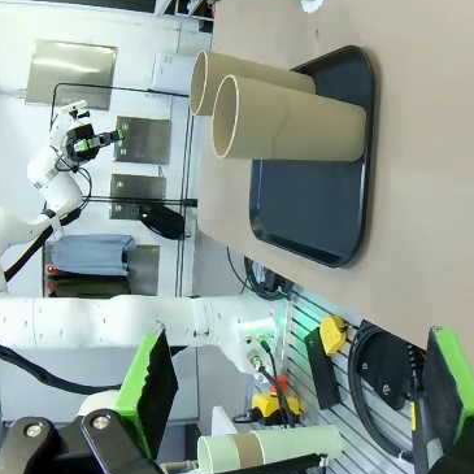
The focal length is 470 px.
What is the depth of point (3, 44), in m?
3.64
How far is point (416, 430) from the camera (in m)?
0.56
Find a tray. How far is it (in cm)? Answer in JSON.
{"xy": [308, 205], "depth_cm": 63.5}
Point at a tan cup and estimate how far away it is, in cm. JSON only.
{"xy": [262, 121], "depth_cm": 44.6}
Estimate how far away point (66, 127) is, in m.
1.07
